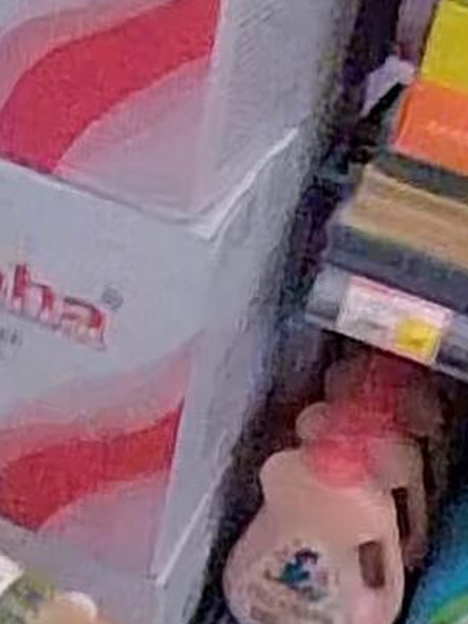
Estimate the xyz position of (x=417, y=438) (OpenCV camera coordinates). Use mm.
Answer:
(155, 106, 1047)

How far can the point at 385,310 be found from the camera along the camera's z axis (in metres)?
0.863

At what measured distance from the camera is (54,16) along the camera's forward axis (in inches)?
27.05

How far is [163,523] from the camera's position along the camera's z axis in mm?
916

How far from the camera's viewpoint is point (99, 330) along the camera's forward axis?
2.630ft

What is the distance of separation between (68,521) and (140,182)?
0.297m

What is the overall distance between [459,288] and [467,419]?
224mm

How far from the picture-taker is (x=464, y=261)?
86.0 centimetres

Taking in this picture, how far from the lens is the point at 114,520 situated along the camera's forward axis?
911 millimetres

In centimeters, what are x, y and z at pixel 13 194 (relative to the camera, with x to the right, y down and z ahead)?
(-14.4, -7.6, 76.4)

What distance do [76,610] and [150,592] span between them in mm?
109

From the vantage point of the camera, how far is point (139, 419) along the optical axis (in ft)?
2.815

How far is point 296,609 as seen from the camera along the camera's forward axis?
3.434 feet

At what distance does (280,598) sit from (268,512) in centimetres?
8.0

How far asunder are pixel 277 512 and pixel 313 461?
0.175ft

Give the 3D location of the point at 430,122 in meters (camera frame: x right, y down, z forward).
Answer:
(0.133, -0.129, 0.824)

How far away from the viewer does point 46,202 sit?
75.5 cm

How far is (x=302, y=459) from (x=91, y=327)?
283mm
